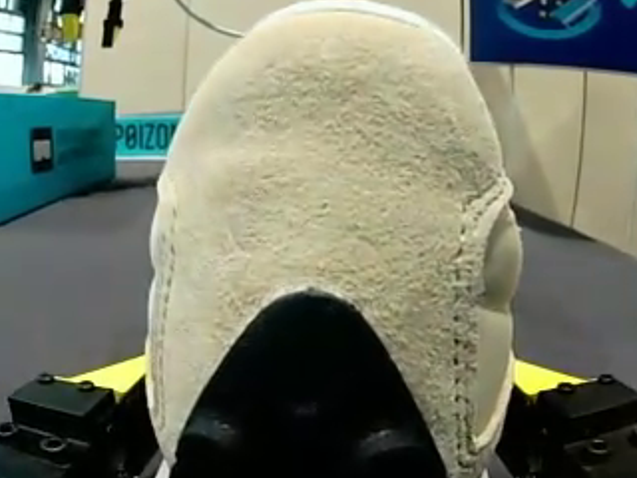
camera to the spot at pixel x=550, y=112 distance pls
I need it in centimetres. Looks like 202.4 centimetres.
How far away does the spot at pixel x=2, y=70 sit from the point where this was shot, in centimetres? I'd estimate 476.8 centimetres.
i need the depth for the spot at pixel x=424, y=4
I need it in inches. Close to 74.9 inches.
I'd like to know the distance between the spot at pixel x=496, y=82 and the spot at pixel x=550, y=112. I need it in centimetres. Approximately 37.1 centimetres.
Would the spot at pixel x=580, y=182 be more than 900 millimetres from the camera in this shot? yes
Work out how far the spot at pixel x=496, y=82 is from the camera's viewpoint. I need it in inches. 78.7 inches.
